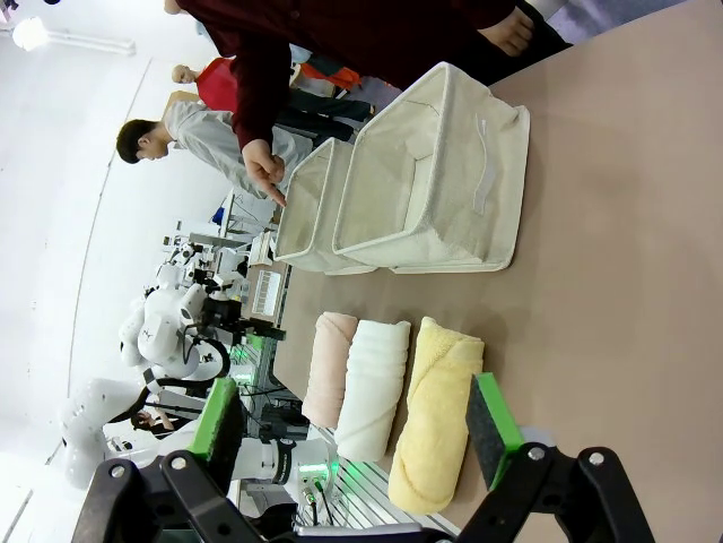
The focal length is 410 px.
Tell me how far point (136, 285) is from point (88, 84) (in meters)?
2.785

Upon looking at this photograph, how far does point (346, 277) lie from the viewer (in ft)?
2.877

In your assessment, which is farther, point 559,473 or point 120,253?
point 120,253

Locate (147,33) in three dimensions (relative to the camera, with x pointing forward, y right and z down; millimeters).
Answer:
(3953, -2676, -3058)

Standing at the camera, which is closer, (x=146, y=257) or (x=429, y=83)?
(x=429, y=83)

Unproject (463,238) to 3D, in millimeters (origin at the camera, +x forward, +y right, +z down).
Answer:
(432, 109, -45)

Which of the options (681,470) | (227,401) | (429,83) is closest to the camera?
(227,401)

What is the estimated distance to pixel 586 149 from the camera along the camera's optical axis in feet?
1.247

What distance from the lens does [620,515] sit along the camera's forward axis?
0.069m

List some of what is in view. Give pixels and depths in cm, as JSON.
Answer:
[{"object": "pale yellow towel", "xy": [435, 420], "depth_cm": 42.6}]

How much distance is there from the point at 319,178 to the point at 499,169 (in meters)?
0.466

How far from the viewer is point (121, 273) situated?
15.045ft

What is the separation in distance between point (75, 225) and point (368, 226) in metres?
5.157

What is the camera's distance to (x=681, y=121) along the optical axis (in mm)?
275

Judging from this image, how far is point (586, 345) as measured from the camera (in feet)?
1.122

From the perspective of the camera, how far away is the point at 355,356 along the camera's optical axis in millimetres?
591

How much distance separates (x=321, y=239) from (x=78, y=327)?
5179 mm

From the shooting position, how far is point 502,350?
440 mm
